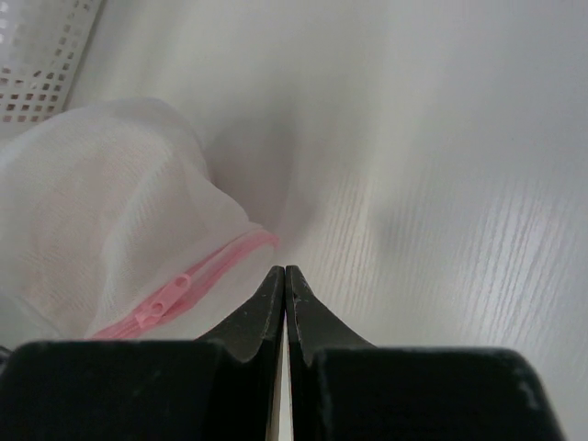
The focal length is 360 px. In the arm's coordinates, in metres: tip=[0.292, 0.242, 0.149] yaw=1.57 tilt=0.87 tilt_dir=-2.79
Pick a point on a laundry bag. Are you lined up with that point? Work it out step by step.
Laundry bag: pixel (119, 231)
Spot straight below the gripper: (352, 239)
Offset right in the image ≈ -0.082 m
Offset up in the image ≈ 0.014 m
Image right, in the arm's axes = (cos(yaw), sin(yaw)) = (cos(1.57), sin(1.57)) = (0.001, 1.000)
Image up, in the arm's axes = (-sin(yaw), cos(yaw)) = (-1.000, 0.001)
Move = offset right × image right + offset up × image up = -0.082 × (0.001, 1.000) + 0.014 × (-1.000, 0.001) = (-0.014, -0.082) m
New position = tip + move = (0.292, 0.242) + (-0.014, -0.082) = (0.278, 0.160) m
Length of the move = √((-0.014)² + (-0.082)²) = 0.083 m
Lined up (within 0.02 m)? 0.083 ≥ 0.02, so no
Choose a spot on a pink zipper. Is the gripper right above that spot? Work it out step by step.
Pink zipper: pixel (175, 299)
Spot straight below the gripper: (352, 239)
Offset right in the image ≈ -0.045 m
Offset up in the image ≈ -0.013 m
Image right, in the arm's axes = (cos(yaw), sin(yaw)) = (cos(1.57), sin(1.57)) = (0.001, 1.000)
Image up, in the arm's axes = (-sin(yaw), cos(yaw)) = (-1.000, 0.001)
Move = offset right × image right + offset up × image up = -0.045 × (0.001, 1.000) + (-0.013) × (-1.000, 0.001) = (0.013, -0.045) m
New position = tip + move = (0.292, 0.242) + (0.013, -0.045) = (0.305, 0.197) m
Length of the move = √(0.013² + (-0.045)²) = 0.047 m
Lined up (within 0.02 m)? 0.047 ≥ 0.02, so no
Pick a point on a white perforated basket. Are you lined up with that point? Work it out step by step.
White perforated basket: pixel (43, 32)
Spot straight below the gripper: (352, 239)
Offset right in the image ≈ -0.229 m
Offset up in the image ≈ 0.156 m
Image right, in the arm's axes = (cos(yaw), sin(yaw)) = (cos(1.57), sin(1.57)) = (0.001, 1.000)
Image up, in the arm's axes = (-sin(yaw), cos(yaw)) = (-1.000, 0.001)
Move = offset right × image right + offset up × image up = -0.229 × (0.001, 1.000) + 0.156 × (-1.000, 0.001) = (-0.156, -0.229) m
New position = tip + move = (0.292, 0.242) + (-0.156, -0.229) = (0.136, 0.013) m
Length of the move = √((-0.156)² + (-0.229)²) = 0.277 m
Lined up (within 0.02 m)? 0.277 ≥ 0.02, so no
